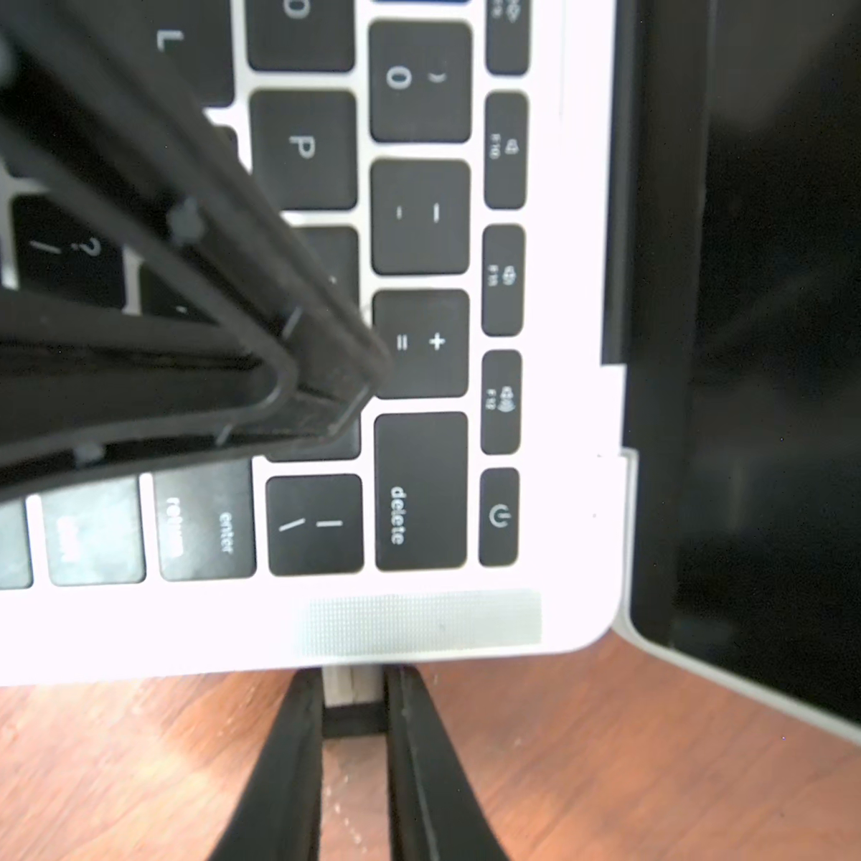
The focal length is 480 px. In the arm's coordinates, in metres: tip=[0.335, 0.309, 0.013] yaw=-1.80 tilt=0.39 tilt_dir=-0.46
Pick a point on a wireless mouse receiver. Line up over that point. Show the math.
Wireless mouse receiver: at (352, 704)
Spot straight below the gripper: (371, 702)
Offset right in the image: about -0.004 m
Offset up in the image: about 0.001 m
Image right, in the arm's axes = (cos(yaw), sin(yaw)) = (cos(-1.80), sin(-1.80)) = (-0.227, -0.974)
Image up, in the arm's axes = (-sin(yaw), cos(yaw)) = (0.974, -0.227)
Move = offset right * image right + offset up * image up = -0.004 * (-0.227, -0.974) + 0.001 * (0.974, -0.227) = (0.002, 0.004) m
New position = tip + move = (0.335, 0.309) + (0.002, 0.004) = (0.337, 0.313) m
Length of the move = sqrt(0.002^2 + 0.004^2) = 0.004 m
Lined up before the move (within 0.02 m)? 0.004 < 0.02, so yes
